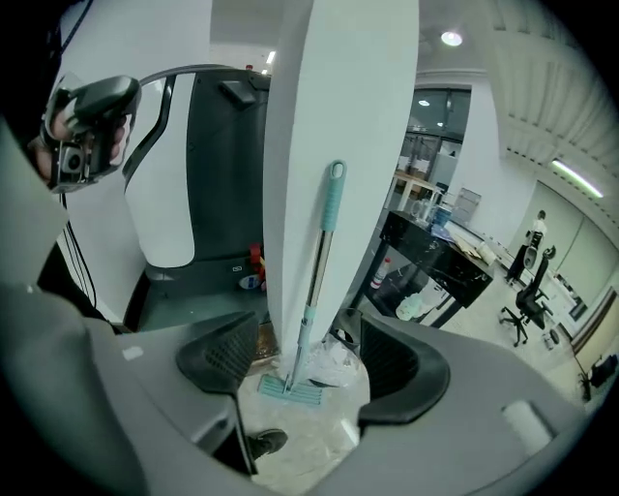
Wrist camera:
Depth estimate for point x=369, y=178, please.
1: 9.0 inches 2: 16.9 inches
1
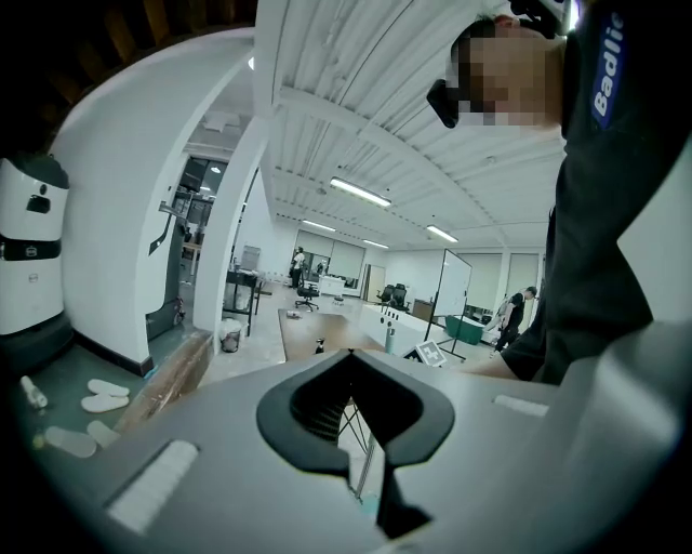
Depth estimate for point x=306, y=240, please.
1: 366.9 inches 2: 213.9 inches
2
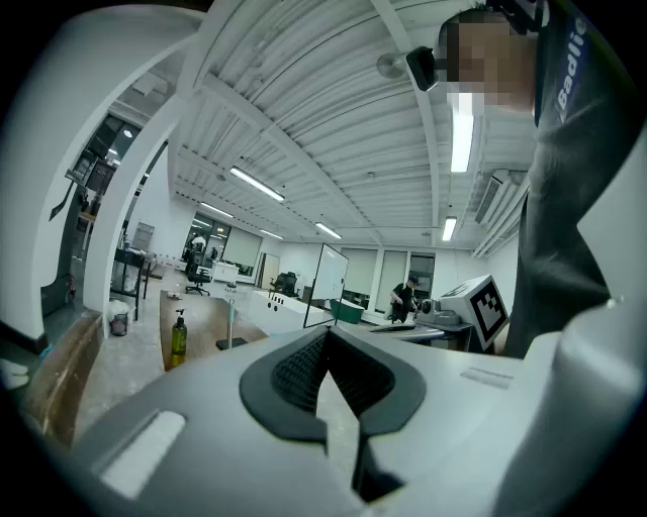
Depth estimate for point x=255, y=208, please.
1: 180.4 inches 2: 348.9 inches 3: 674.8 inches
1
